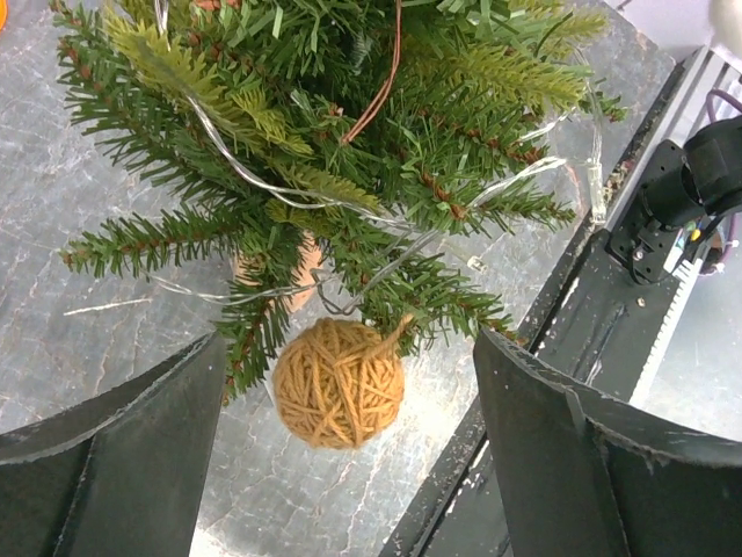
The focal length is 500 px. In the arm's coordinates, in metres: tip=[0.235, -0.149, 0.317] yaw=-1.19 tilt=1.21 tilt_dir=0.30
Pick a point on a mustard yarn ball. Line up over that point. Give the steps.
Mustard yarn ball: at (337, 383)
Where the gripper would land: (327, 364)
Error right in the picture ~ 0.004 m
Error up in the picture ~ -0.007 m
Picture right, in the arm's axes = (cos(yaw), sin(yaw)) = (cos(-1.19), sin(-1.19)) = (0.372, -0.928)
Picture up, in the arm's axes = (-sin(yaw), cos(yaw)) = (0.928, 0.372)
Move = error right * picture right + error up * picture up = 0.004 * (0.372, -0.928) + (-0.007) * (0.928, 0.372) = (-0.005, -0.006) m
Goal = tip + move = (0.235, -0.149) + (-0.005, -0.006) = (0.230, -0.155) m
Length of the move = sqrt((-0.005)**2 + (-0.006)**2) = 0.008 m
Lined up to begin with (within 0.02 m)? 0.008 < 0.02, so yes
